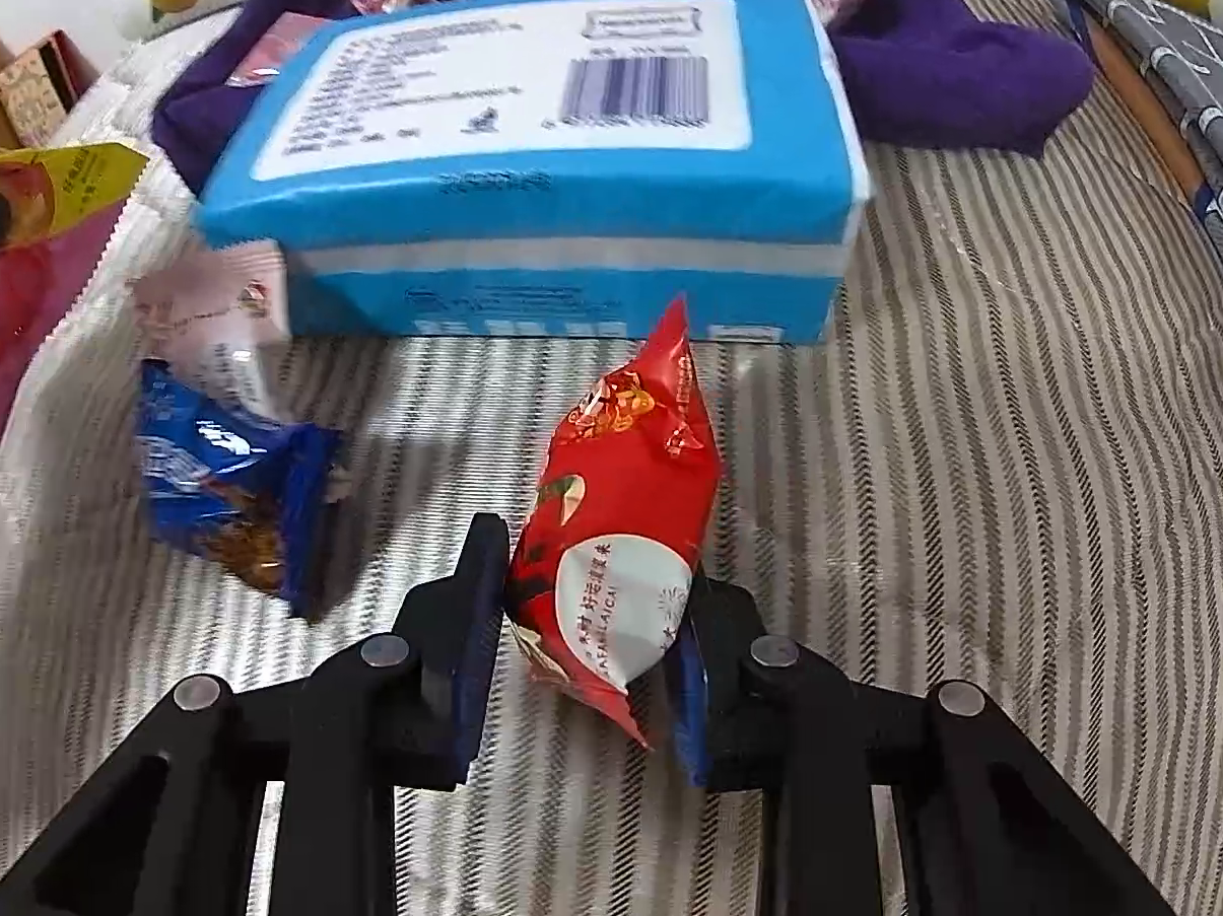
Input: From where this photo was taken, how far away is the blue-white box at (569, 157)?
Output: 0.115 m
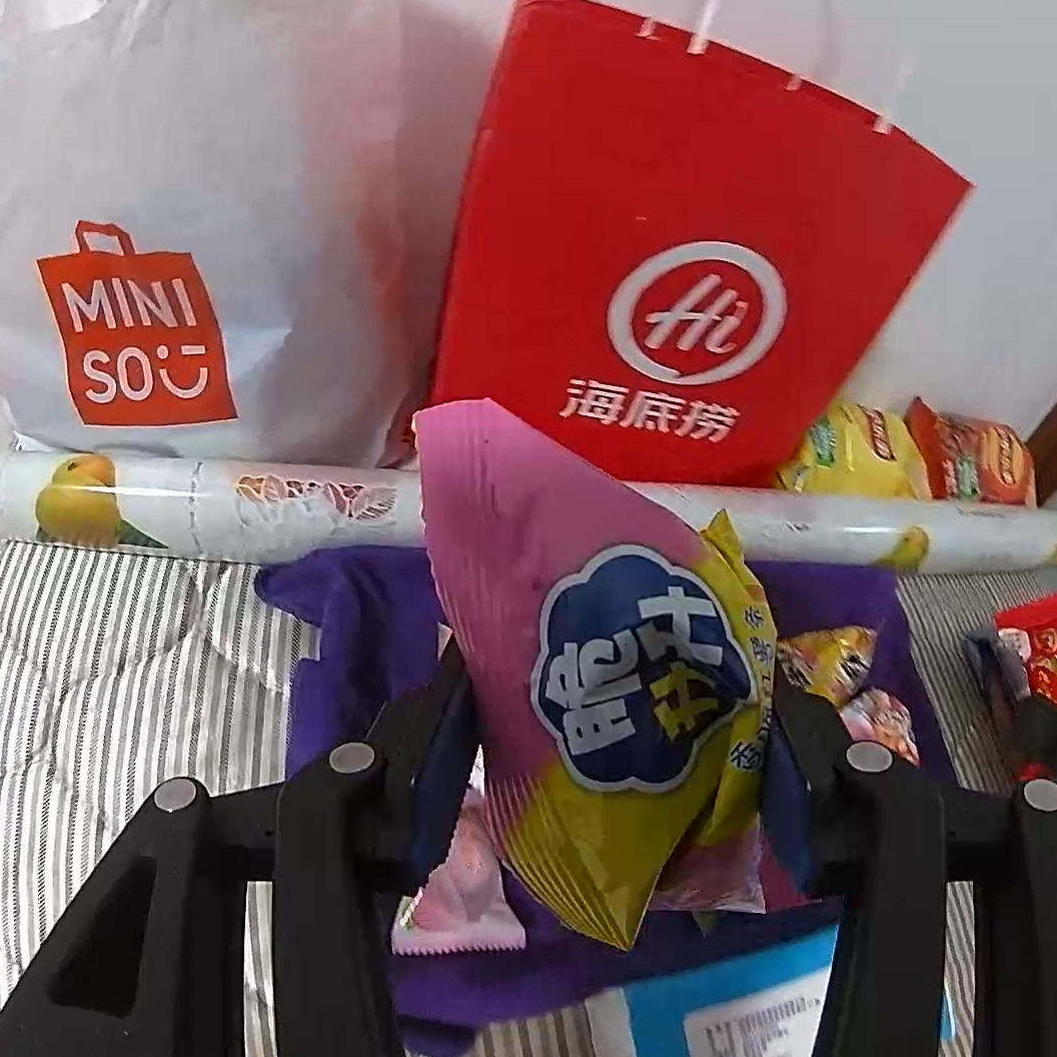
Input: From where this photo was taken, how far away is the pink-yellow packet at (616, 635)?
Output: 0.085 m
